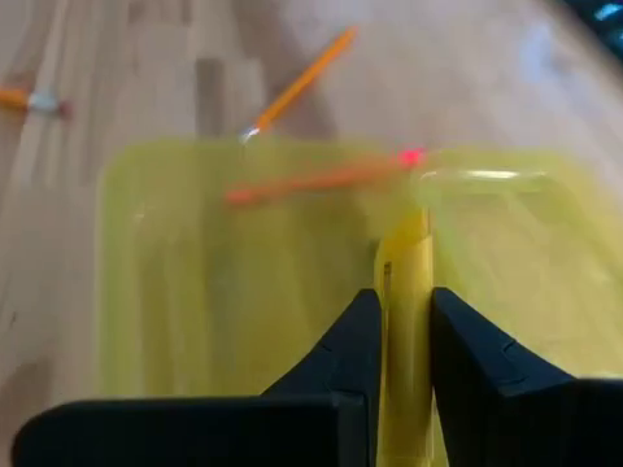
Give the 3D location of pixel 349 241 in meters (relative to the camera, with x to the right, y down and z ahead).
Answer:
(0.021, 0.005, 0.226)

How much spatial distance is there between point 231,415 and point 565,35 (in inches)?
21.01

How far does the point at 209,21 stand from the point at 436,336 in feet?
1.090

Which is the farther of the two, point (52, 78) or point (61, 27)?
point (61, 27)

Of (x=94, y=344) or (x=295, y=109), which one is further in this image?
(x=295, y=109)

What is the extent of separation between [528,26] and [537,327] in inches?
14.34

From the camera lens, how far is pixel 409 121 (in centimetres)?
29.9

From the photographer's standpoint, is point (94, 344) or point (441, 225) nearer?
point (94, 344)

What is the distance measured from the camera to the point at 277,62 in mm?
317

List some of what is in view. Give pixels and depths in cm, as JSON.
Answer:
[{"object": "yellow pencil", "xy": [405, 278], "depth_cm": 9.7}]

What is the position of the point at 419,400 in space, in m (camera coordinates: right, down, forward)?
(0.023, 0.035, 0.087)

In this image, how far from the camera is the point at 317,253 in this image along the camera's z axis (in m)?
0.220

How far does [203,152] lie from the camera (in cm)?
25.4

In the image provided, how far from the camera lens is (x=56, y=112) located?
257 millimetres

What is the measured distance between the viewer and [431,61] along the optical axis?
13.86 inches

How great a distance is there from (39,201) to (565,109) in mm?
381

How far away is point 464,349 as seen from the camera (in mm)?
69

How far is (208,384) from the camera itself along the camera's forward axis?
0.176 metres
